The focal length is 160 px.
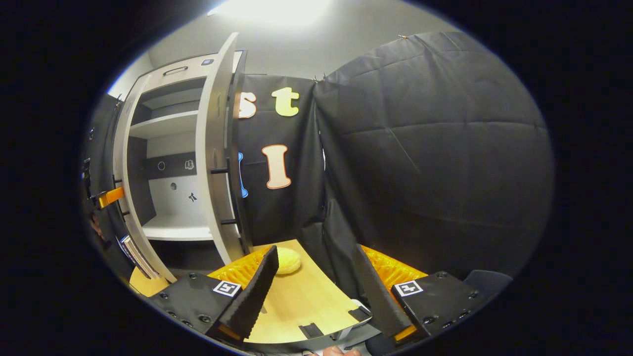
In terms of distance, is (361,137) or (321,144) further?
(321,144)

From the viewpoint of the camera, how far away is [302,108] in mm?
1024

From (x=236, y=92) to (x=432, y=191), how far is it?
2.463 feet

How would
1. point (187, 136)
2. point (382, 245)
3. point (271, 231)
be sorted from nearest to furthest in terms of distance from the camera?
point (187, 136) → point (382, 245) → point (271, 231)

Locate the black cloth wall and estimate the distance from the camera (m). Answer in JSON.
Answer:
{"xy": [425, 162], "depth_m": 0.472}

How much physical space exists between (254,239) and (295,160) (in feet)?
2.15

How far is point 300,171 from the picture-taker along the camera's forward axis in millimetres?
1062

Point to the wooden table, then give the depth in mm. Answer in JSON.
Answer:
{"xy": [301, 301], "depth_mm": 456}

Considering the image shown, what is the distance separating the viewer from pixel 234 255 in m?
0.26

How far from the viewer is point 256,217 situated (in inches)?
36.66

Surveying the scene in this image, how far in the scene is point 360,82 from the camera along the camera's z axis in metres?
0.66

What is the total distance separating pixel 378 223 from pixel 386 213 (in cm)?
10.0

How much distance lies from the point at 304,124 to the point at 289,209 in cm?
68.0

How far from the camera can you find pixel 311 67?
3.349ft

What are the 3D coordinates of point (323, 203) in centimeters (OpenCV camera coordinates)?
(3.6, 17.8, 113.3)

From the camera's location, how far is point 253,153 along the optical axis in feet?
2.93

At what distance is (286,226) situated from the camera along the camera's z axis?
1.04 metres

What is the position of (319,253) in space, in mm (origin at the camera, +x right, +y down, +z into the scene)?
(8, 626, 1099)

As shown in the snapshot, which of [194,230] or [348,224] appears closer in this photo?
[194,230]
